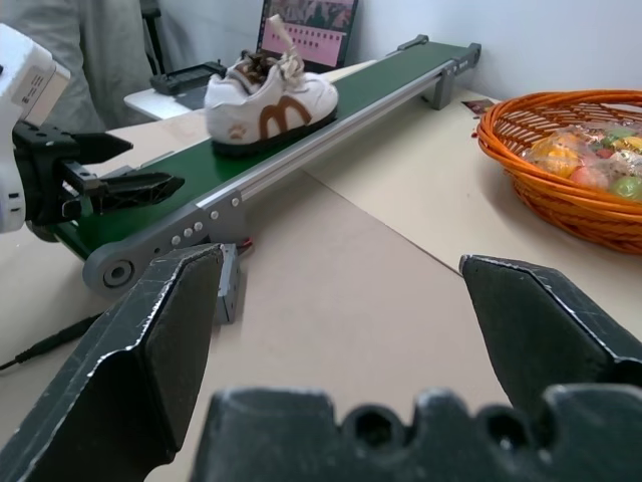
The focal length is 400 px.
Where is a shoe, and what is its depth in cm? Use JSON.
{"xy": [268, 102], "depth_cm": 35.0}
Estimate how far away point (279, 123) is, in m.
0.37
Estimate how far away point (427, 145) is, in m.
0.52
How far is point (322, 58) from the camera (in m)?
0.86
